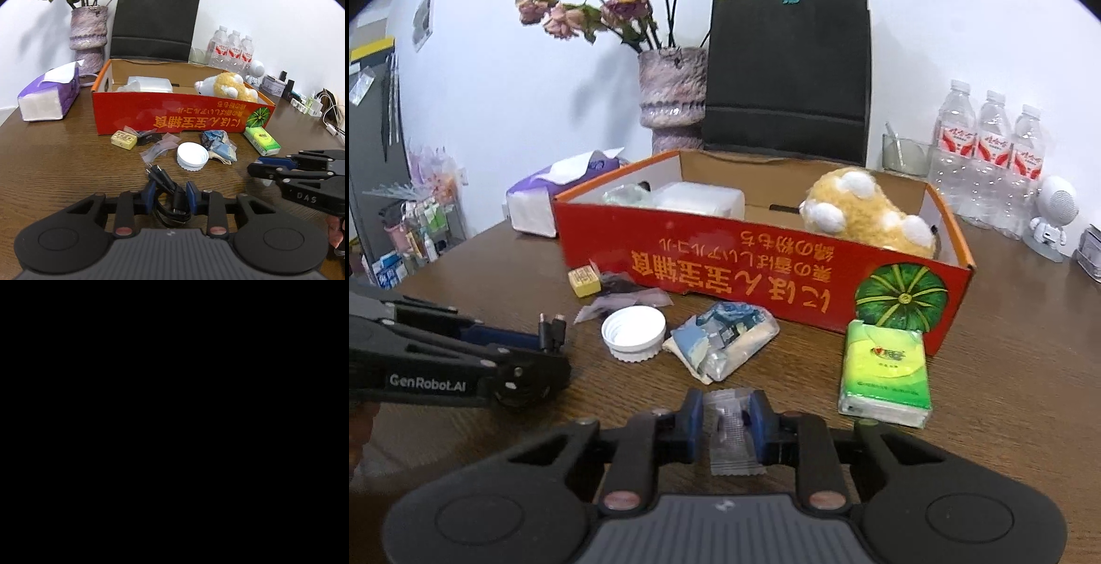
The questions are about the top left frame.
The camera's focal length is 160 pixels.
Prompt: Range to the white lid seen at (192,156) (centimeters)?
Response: From the lens, the white lid seen at (192,156) is about 20.4 centimeters away.

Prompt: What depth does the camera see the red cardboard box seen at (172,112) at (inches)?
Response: The red cardboard box seen at (172,112) has a depth from the camera of 9.0 inches.

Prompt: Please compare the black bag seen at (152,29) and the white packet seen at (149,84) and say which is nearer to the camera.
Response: Of the black bag seen at (152,29) and the white packet seen at (149,84), the one in front from the camera's view is the white packet.

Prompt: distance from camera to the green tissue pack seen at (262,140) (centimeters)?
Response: The camera sees the green tissue pack seen at (262,140) at a depth of 25.5 centimeters.

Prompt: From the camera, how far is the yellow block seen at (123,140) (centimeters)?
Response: The distance from the camera to the yellow block seen at (123,140) is 21.2 centimeters.

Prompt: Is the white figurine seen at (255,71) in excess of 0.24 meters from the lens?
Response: Yes

